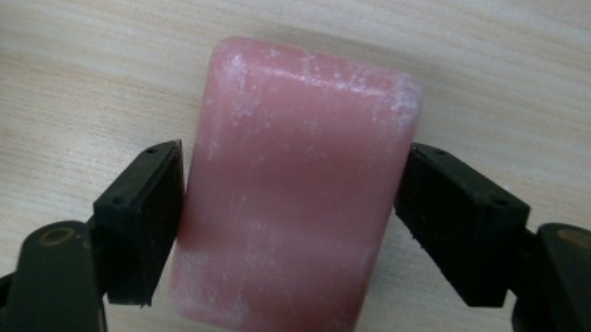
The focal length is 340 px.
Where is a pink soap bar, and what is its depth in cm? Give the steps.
Position in the image: (310, 114)
Edges: (190, 173), (388, 213)
Size in the image = sqrt((388 - 190)^2 + (213 - 173)^2) = 202 px
Physical size ≈ 4.5 cm
Depth = focal length * physical size / size in the image = 340 * 4.5 / 202 = 7.6 cm
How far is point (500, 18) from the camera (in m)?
0.10
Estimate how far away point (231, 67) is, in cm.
7.1
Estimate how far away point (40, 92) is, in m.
0.11
